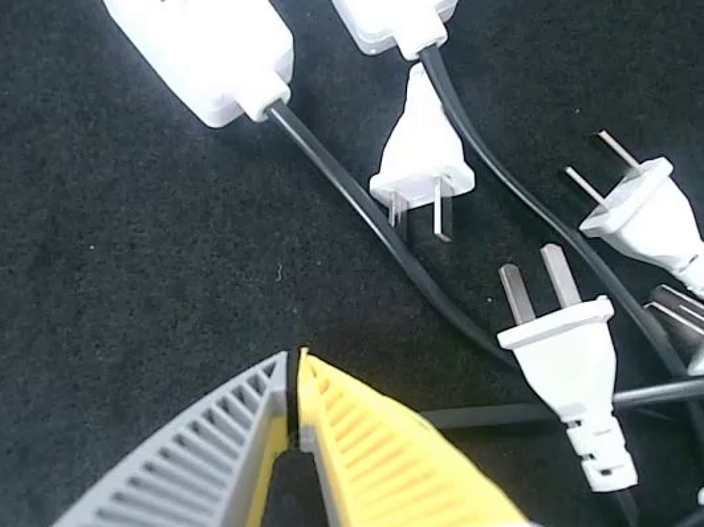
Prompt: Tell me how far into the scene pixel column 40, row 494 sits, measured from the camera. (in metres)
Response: 0.135 metres

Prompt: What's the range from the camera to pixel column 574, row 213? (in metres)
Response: 0.160 metres

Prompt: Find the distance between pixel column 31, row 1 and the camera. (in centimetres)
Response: 15.9 centimetres

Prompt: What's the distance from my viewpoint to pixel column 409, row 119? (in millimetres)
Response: 153 millimetres

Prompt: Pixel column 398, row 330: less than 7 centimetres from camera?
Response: No

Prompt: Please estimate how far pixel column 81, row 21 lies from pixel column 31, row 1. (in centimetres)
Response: 1.5 centimetres

